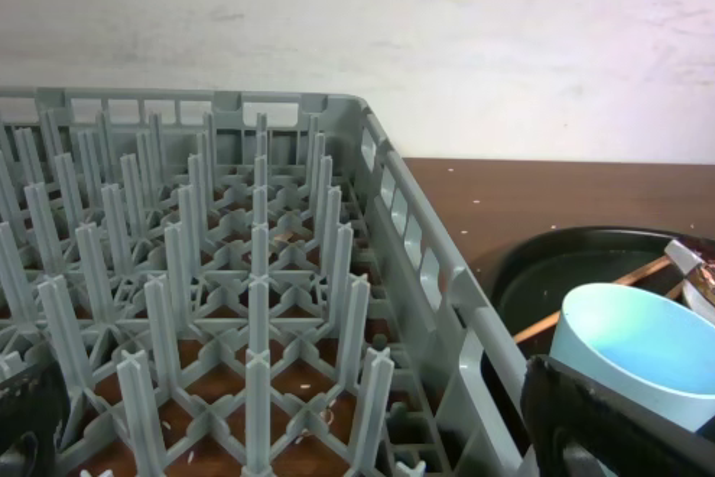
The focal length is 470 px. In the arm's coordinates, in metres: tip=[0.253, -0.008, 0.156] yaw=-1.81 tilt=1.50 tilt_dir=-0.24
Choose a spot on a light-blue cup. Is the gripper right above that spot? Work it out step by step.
Light-blue cup: pixel (633, 340)
Going straight down, the gripper lands: below the picture
Gap right in the picture ≈ 0.195 m
Gap up in the picture ≈ 0.129 m
Picture right, in the arm's axes = (cos(yaw), sin(yaw)) = (cos(-1.81), sin(-1.81)) = (-0.237, -0.972)
Picture up, in the arm's axes = (-sin(yaw), cos(yaw)) = (0.972, -0.237)
Move = gap right * picture right + gap up * picture up = 0.195 * (-0.237, -0.972) + 0.129 * (0.972, -0.237) = (0.079, -0.220) m
Target = tip + move = (0.253, -0.008) + (0.079, -0.220) = (0.332, -0.228) m
Length of the move = sqrt(0.079^2 + (-0.220)^2) = 0.234 m
Lined up (within 0.02 m)? 0.234 >= 0.02, so no
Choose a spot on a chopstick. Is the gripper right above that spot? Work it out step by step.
Chopstick: pixel (649, 272)
Going straight down, the gripper lands: below the picture
Gap right in the picture ≈ 0.321 m
Gap up in the picture ≈ 0.272 m
Picture right, in the arm's axes = (cos(yaw), sin(yaw)) = (cos(-1.81), sin(-1.81)) = (-0.237, -0.972)
Picture up, in the arm's axes = (-sin(yaw), cos(yaw)) = (0.972, -0.237)
Move = gap right * picture right + gap up * picture up = 0.321 * (-0.237, -0.972) + 0.272 * (0.972, -0.237) = (0.188, -0.376) m
Target = tip + move = (0.253, -0.008) + (0.188, -0.376) = (0.441, -0.384) m
Length of the move = sqrt(0.188^2 + (-0.376)^2) = 0.420 m
Lined up (within 0.02 m)? 0.420 >= 0.02, so no
